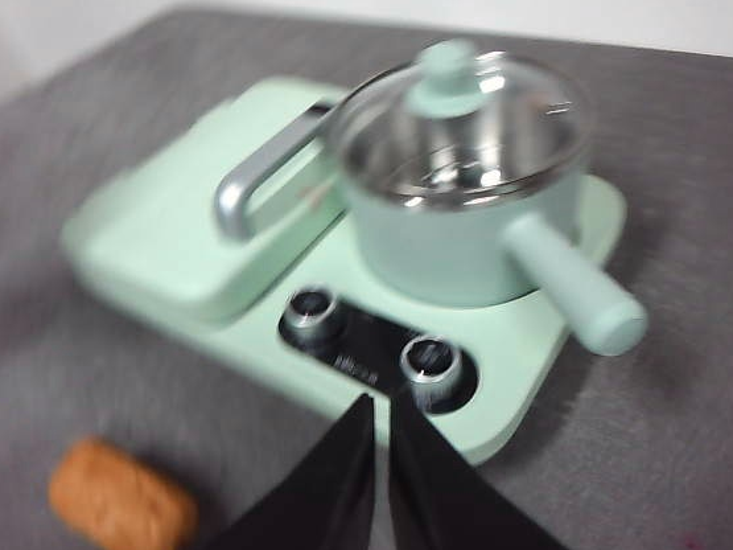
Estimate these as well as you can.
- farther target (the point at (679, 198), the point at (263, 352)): point at (679, 198)
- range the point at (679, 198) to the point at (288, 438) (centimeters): 36.7
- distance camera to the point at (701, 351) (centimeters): 38.7
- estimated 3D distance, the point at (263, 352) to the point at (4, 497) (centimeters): 19.5
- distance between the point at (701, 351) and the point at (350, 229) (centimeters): 25.1
